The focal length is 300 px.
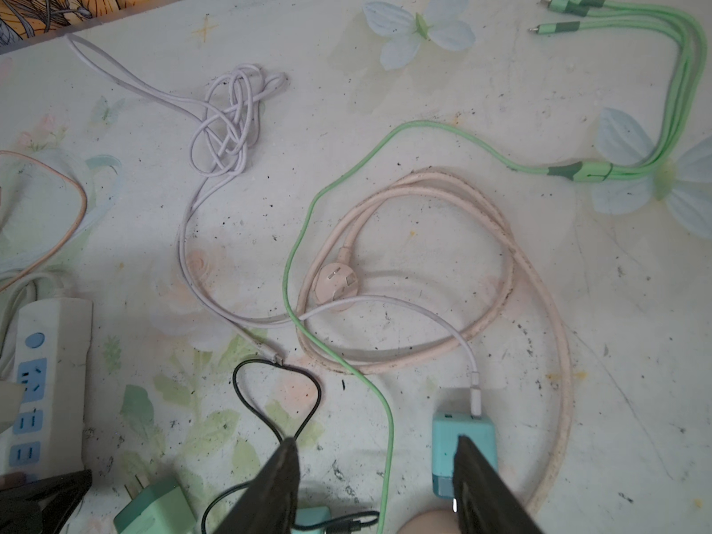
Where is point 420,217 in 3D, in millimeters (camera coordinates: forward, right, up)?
(251, 55, 38)

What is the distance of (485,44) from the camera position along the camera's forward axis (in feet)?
0.89

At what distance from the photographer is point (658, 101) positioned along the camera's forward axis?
0.22 m

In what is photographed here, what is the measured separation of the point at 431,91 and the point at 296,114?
0.13 metres

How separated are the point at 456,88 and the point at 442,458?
0.917 ft

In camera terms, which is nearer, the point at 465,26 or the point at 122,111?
the point at 465,26

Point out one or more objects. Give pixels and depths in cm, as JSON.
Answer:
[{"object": "teal adapter", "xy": [447, 440], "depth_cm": 18.5}]

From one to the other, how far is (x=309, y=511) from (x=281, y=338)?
0.399 ft

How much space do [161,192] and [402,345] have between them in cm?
29.2

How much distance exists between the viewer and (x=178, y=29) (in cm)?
38.4

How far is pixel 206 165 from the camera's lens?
326 mm

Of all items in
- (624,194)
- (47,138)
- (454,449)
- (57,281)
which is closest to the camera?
(454,449)

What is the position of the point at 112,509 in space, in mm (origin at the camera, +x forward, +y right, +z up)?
(267, -213, -200)

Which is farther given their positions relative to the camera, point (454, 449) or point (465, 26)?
point (465, 26)

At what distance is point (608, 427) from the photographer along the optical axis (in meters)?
0.18

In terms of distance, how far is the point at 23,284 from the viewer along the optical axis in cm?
34.6

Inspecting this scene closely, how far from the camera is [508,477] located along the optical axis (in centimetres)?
19.2

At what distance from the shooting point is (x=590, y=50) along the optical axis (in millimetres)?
245
